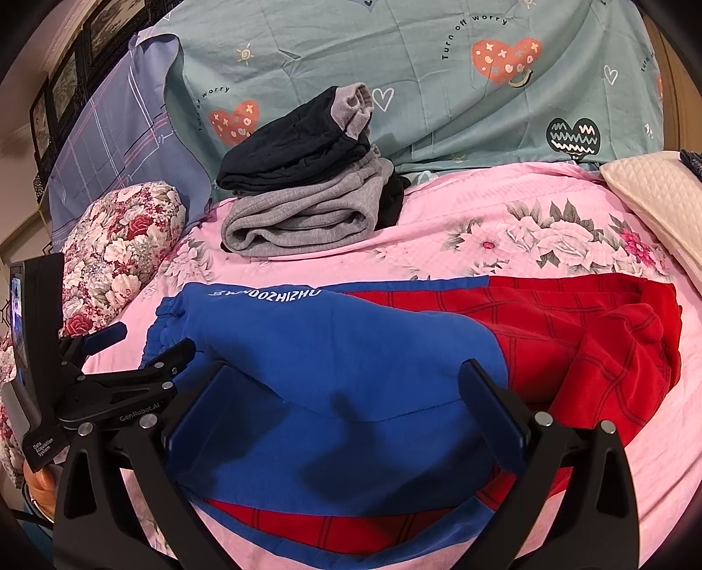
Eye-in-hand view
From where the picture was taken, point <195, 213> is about 23.0 inches away.
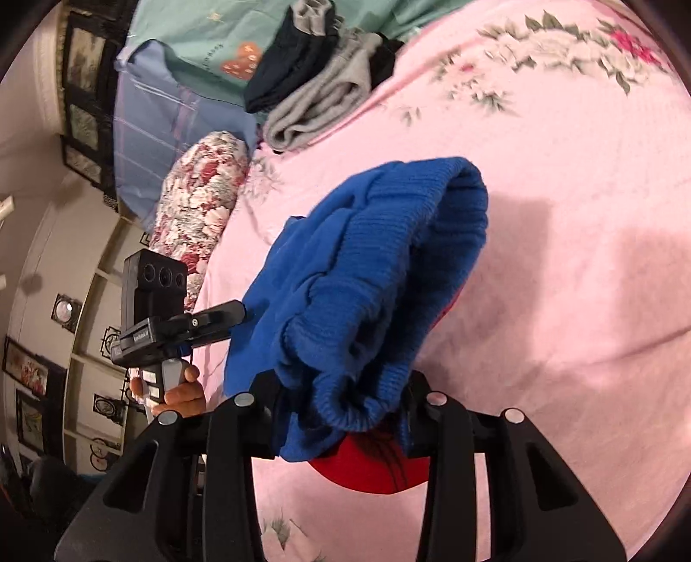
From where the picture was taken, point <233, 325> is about 7.2 inches away.
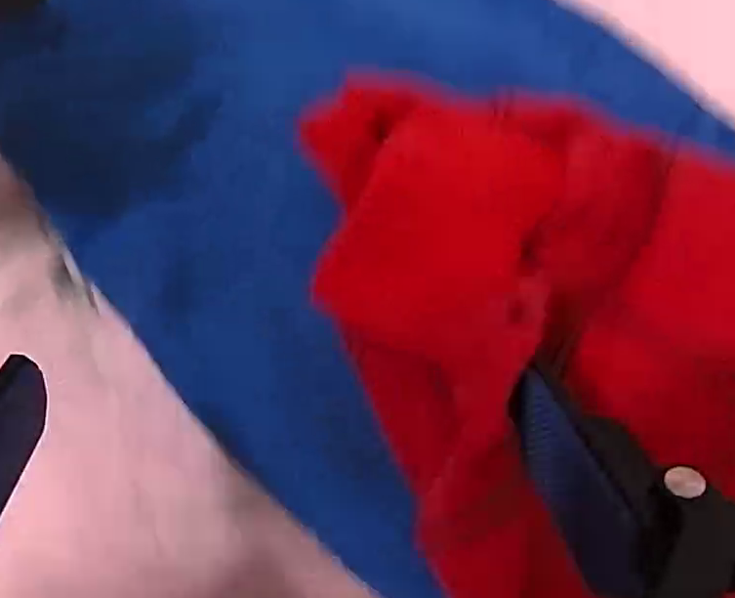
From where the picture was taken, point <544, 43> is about 7.3 inches away.
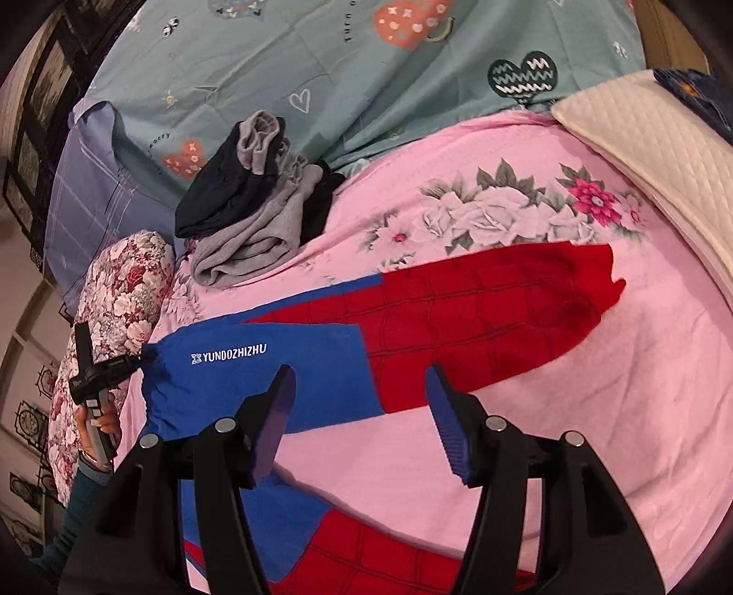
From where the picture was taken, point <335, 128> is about 17.9 inches away.
